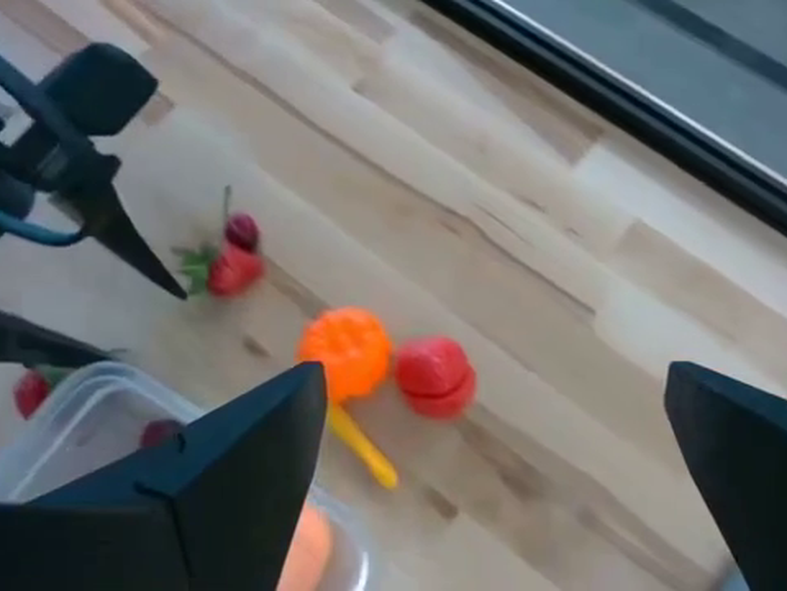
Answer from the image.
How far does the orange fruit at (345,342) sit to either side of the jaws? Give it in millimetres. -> Maybe 75 mm to the left.
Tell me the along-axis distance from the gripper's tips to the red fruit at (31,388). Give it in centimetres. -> The red fruit at (31,388): 15.3 cm.
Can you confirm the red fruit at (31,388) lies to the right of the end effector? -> nope
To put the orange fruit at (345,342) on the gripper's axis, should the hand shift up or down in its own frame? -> It's down.
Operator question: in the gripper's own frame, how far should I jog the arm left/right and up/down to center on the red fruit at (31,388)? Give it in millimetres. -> Move the gripper 243 mm to the left and 92 mm down.
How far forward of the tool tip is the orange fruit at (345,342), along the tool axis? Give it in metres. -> 0.166 m in the pointing direction.
